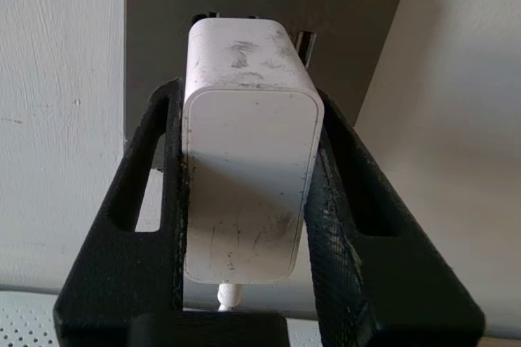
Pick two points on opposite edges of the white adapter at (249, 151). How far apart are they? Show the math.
Physical span ~ 2.9 cm
Opposite edges: (182, 150), (316, 153)
Span in pixels = sqrt((316 - 182)**2 + (153 - 150)**2) = 134 px
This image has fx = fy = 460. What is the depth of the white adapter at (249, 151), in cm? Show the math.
Distance from the camera = focal length * physical span / span in pixels = 460 * 2.9 / 134 = 10.0 cm
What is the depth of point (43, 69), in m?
0.17
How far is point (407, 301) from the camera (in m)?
0.07
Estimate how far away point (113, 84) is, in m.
0.17
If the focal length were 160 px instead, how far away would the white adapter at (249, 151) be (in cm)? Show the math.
Distance from the camera = focal length * physical span / span in pixels = 160 * 2.9 / 134 = 3.5 cm
